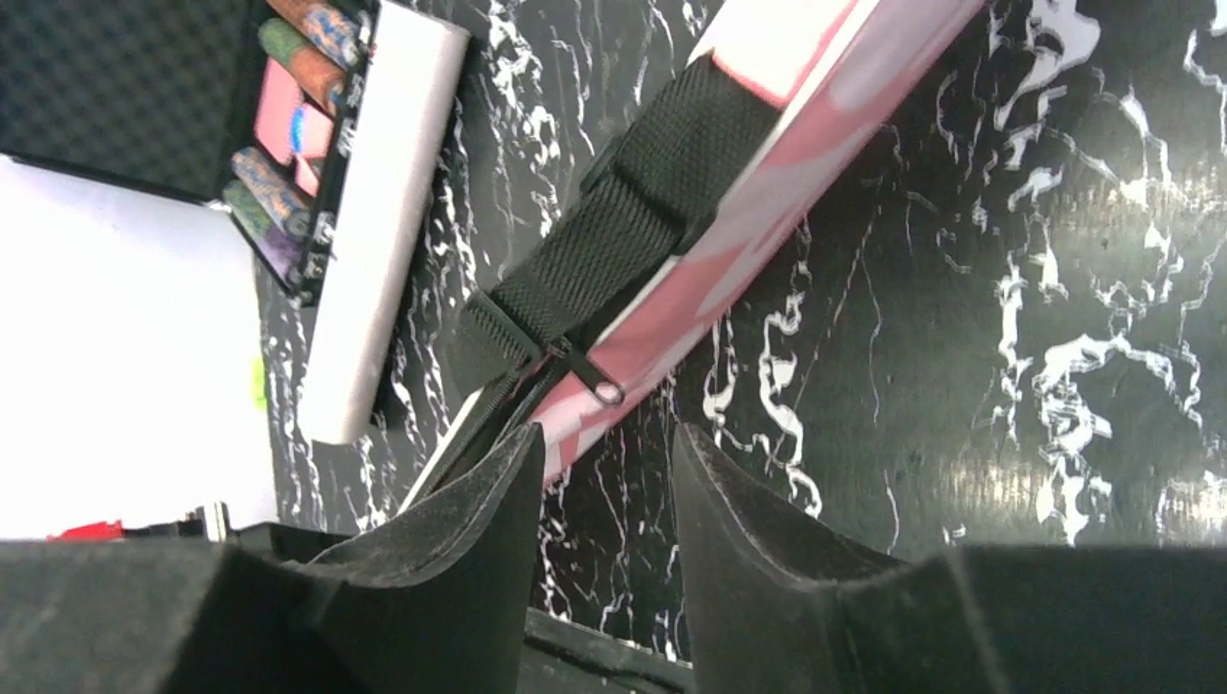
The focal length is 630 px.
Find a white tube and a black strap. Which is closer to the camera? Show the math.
White tube: pixel (420, 42), depth ~ 45.7 cm
Black strap: pixel (666, 169), depth ~ 12.7 cm
Depths: 12.7 < 45.7
Closer: black strap
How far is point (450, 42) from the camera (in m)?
0.47
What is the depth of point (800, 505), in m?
0.36
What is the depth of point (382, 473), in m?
0.64
